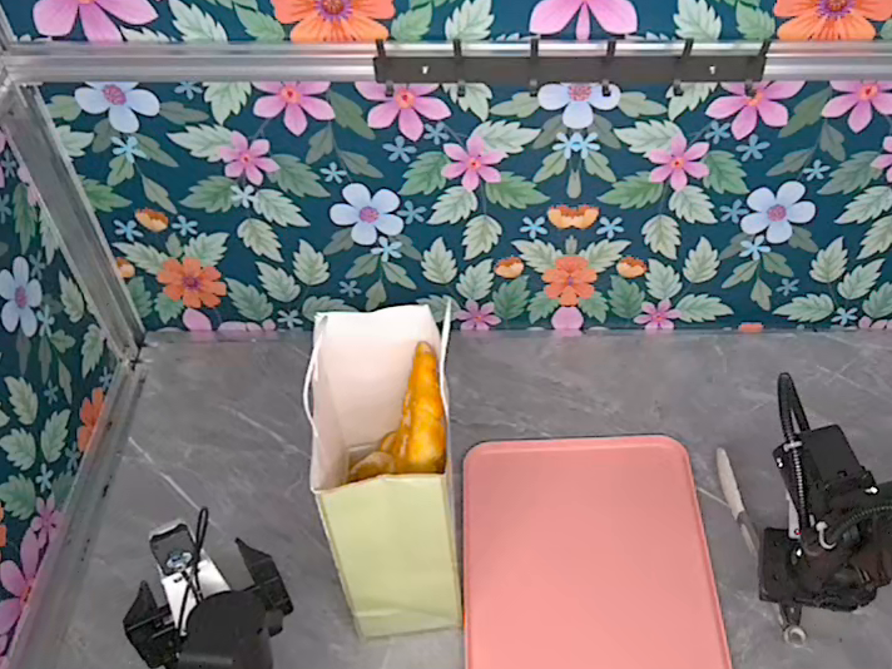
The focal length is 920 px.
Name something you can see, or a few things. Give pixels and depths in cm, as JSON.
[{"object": "white and green paper bag", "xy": [394, 540], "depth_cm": 83.4}, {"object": "long braided bread", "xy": [417, 444], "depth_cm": 89.3}, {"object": "pink silicone tray", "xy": [595, 614], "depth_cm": 97.2}, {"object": "black hook rail", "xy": [456, 69], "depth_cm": 94.0}]
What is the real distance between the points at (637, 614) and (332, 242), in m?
0.59
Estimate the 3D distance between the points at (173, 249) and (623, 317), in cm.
59.1
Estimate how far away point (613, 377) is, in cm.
120.2
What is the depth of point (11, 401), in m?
1.02
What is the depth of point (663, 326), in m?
1.26
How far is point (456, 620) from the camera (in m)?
0.95
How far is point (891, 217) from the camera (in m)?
1.13
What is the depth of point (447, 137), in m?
1.04
